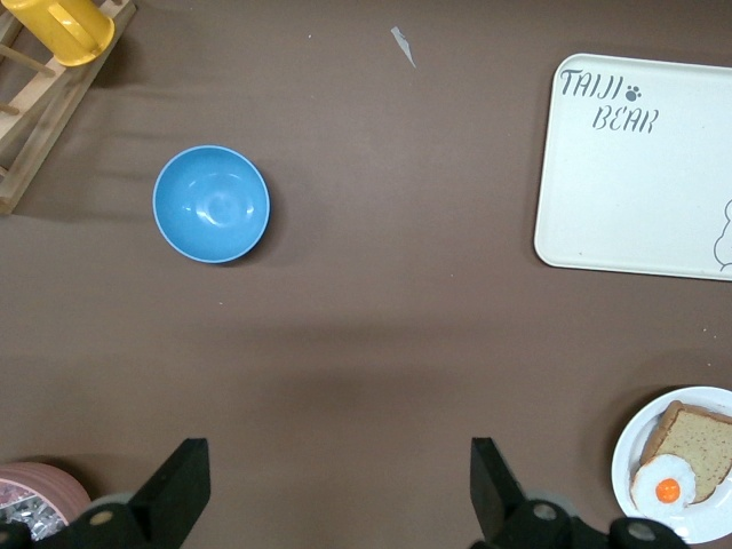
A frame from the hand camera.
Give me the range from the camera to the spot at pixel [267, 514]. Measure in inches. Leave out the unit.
23.8
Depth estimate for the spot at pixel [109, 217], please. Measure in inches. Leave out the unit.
22.0
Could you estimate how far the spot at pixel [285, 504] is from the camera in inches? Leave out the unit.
23.8
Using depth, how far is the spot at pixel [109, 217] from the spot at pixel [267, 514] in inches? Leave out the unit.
17.6
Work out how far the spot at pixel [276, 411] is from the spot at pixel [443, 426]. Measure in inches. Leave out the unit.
8.8
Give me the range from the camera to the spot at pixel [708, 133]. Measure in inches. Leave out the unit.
22.0
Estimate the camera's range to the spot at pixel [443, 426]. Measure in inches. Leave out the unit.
23.4
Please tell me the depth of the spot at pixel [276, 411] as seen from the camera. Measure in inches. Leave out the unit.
23.2
